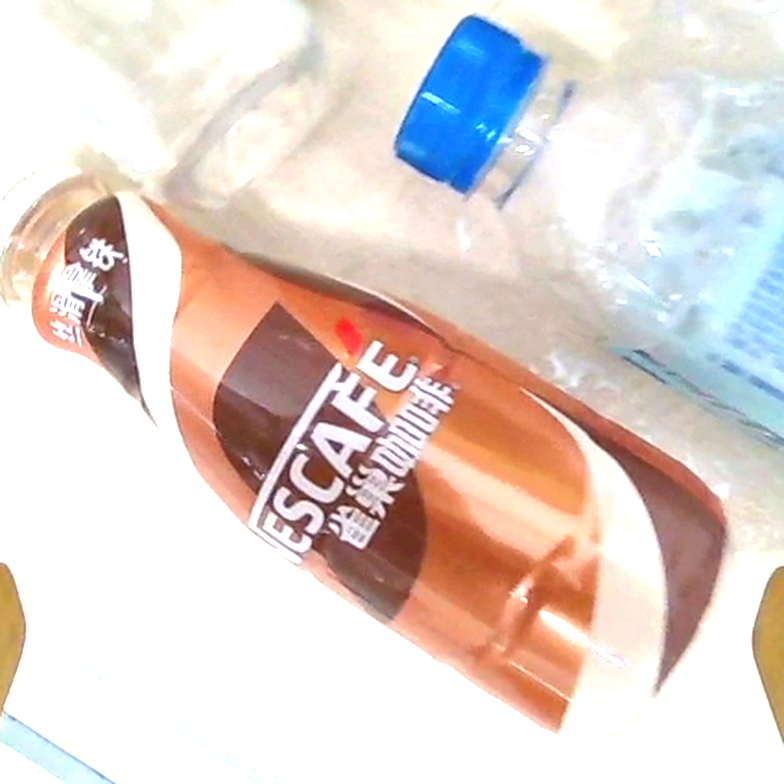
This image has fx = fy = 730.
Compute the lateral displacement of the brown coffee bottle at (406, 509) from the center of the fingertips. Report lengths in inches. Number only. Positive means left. -0.1
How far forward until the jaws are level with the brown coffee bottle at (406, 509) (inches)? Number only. 1.0
